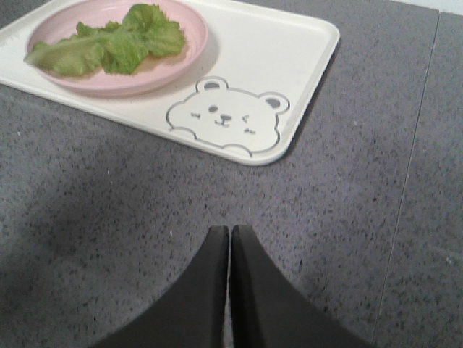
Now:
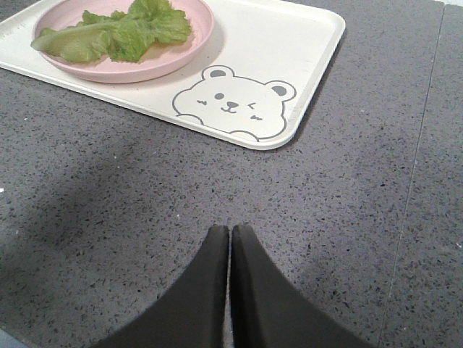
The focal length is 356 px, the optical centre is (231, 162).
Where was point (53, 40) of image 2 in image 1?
[46, 54]
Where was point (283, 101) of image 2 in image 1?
[277, 114]
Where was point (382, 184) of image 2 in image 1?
[374, 198]
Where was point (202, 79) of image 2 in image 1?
[196, 91]
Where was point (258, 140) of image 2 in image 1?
[251, 154]
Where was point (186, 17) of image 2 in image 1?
[180, 28]
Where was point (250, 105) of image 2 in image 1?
[244, 118]
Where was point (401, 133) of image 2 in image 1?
[394, 145]
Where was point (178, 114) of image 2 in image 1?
[171, 127]
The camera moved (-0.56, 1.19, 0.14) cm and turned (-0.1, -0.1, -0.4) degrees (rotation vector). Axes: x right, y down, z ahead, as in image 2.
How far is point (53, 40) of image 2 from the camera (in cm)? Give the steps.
In image 1: (46, 54)
Lens distortion: small
Without the rotation = (46, 54) rotated by (0.1, 0.1, 0.4) degrees = (47, 52)
Shift in y = 52 - 40 = 12 px
Pixels from centre = 52 - 162 = -110 px
Depth = (focal length · move down - pixels from centre · move ahead) / shift = (356 · 1.19 - (-110) · 0.14) / 12 = (423.64 - (-15.4)) / 12 = 439.04 / 12 = 36.6 cm
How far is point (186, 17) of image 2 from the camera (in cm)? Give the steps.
In image 1: (180, 28)
Lens distortion: small
Without the rotation = (180, 28) rotated by (0.1, 0.1, 0.4) degrees = (182, 27)
Shift in y = 27 - 17 = 10 px
Pixels from centre = 27 - 162 = -135 px
Depth = (focal length · move down - pixels from centre · move ahead) / shift = (356 · 1.19 - (-135) · 0.14) / 10 = (423.64 - (-18.9)) / 10 = 442.54 / 10 = 44.3 cm
